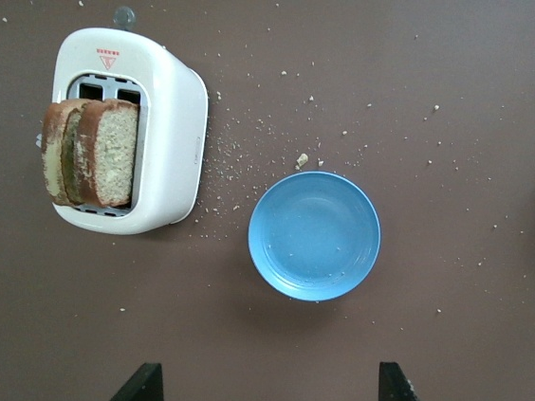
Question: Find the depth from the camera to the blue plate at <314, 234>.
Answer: 568 millimeters

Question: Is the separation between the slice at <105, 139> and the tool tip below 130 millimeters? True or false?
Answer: false

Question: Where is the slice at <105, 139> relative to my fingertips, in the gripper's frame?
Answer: 169 millimeters to the left, 132 millimeters up and 192 millimeters forward

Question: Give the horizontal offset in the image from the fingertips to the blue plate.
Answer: 39 millimeters to the right

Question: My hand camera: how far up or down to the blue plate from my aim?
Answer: 22 millimeters up

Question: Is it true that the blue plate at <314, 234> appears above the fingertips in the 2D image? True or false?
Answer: true

